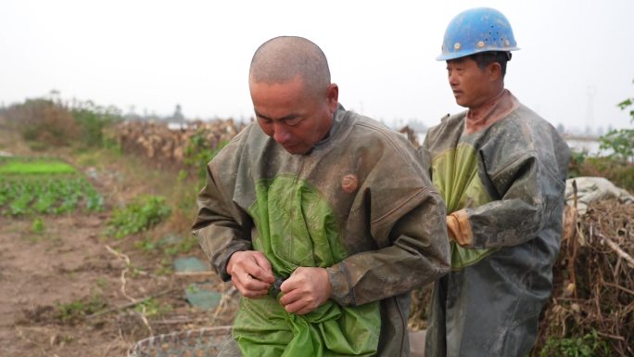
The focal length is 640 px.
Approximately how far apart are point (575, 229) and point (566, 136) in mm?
3129

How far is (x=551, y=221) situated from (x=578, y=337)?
148 centimetres

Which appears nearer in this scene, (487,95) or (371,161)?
(371,161)

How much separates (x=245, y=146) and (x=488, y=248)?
1.28m

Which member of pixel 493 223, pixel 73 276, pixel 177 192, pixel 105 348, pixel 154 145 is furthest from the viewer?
pixel 154 145

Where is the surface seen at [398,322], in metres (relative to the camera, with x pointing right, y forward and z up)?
(0.27, 2.11, -0.48)

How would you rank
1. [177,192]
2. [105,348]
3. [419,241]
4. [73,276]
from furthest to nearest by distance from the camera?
[177,192] → [73,276] → [105,348] → [419,241]

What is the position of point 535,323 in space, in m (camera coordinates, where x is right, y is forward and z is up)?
(1.07, 3.12, -0.71)

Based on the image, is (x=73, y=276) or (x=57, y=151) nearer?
(x=73, y=276)

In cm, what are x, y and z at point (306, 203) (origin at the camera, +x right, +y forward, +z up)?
(-3, 204, -8)

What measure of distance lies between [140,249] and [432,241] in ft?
25.5

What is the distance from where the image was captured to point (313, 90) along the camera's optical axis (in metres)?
1.85

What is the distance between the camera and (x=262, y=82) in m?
1.82

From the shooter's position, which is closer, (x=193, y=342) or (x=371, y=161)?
(x=371, y=161)

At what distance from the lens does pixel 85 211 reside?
12.9 meters

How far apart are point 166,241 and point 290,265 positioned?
7.51m

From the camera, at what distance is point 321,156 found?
2023 millimetres

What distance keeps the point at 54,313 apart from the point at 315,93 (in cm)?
540

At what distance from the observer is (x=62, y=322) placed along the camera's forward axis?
20.1 feet

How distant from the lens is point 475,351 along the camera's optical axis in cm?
298

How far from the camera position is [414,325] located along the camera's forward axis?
525 centimetres

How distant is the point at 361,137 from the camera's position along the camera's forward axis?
6.60ft

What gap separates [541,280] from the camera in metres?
3.08
